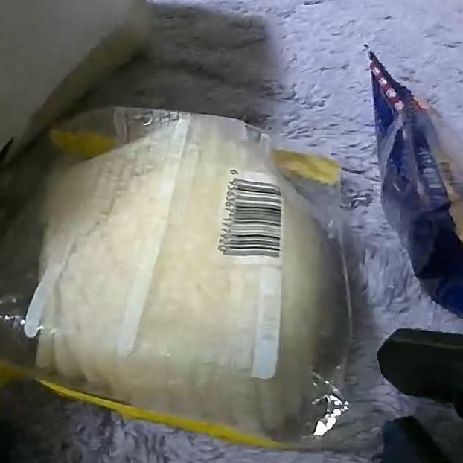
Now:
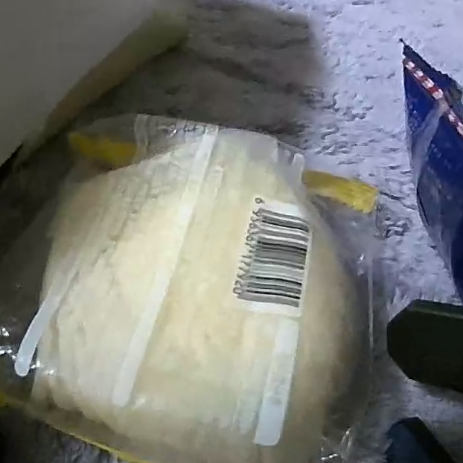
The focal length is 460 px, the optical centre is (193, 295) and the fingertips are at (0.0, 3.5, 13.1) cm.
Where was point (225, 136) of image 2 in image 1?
[198, 120]
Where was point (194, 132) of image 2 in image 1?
[169, 118]
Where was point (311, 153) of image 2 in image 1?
[276, 137]
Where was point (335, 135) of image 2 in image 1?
[297, 121]
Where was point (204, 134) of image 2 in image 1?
[178, 119]
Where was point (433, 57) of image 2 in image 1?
[383, 47]
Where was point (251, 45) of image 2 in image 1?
[211, 48]
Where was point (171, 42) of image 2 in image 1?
[137, 49]
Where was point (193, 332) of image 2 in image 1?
[186, 284]
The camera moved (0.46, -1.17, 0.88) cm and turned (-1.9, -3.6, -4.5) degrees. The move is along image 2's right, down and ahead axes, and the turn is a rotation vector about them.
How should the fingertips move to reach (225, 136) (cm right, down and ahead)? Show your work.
Same point in image 1: (198, 120)
Lens distortion: too large to triangulate
Depth by eye ≈ 11.6 cm
Right of the camera ≈ 0.8 cm
Down from the camera ≈ -4.2 cm
Offset = (right, down, depth) − fingertips = (0.8, -4.2, 11.6) − (0.0, 3.5, 13.1) = (0.8, -7.7, -1.5) cm
Would the fingertips close on that exact spot? no
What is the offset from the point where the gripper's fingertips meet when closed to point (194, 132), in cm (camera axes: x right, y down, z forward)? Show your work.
Same point in image 1: (169, 118)
Lens distortion: too large to triangulate
Depth by eye ≈ 11.8 cm
Right of the camera ≈ 0.0 cm
Down from the camera ≈ -4.4 cm
Offset = (right, down, depth) − fingertips = (0.0, -4.4, 11.8) − (0.0, 3.5, 13.1) = (0.0, -7.9, -1.3) cm
Would the fingertips close on that exact spot? no
